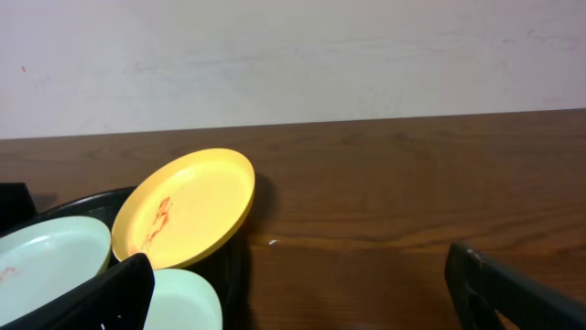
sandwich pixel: Sandwich not found.
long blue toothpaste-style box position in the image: Not in frame.
